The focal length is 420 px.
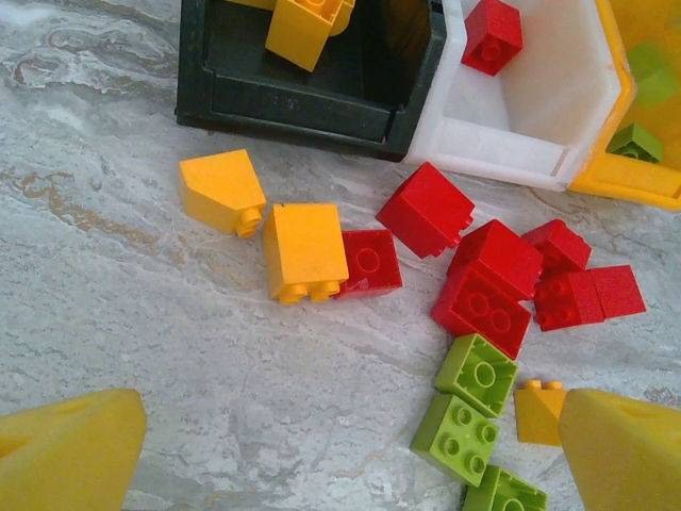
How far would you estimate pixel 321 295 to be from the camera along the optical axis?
0.661ft

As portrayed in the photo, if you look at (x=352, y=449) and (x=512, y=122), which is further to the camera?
(x=512, y=122)

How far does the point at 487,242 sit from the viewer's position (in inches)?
9.18

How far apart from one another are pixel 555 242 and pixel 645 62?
0.700 ft

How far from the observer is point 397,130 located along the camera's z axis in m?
0.22

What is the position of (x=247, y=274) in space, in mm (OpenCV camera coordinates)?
(-50, 9, 211)

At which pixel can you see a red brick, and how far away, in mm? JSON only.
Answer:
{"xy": [370, 262], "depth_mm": 214}

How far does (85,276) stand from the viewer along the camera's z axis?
0.18 metres

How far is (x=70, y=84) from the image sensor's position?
208mm

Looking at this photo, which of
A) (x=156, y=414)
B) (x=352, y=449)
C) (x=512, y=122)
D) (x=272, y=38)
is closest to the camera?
(x=156, y=414)

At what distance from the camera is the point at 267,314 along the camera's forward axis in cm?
20.8

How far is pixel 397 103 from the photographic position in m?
0.23

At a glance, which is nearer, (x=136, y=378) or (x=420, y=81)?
(x=136, y=378)

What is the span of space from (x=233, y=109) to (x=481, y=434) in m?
0.20

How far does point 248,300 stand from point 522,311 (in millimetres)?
152

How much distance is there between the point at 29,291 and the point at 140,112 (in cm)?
10.3

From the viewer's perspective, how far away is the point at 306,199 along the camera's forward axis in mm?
236

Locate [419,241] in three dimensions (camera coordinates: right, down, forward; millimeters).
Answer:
(42, -9, 239)
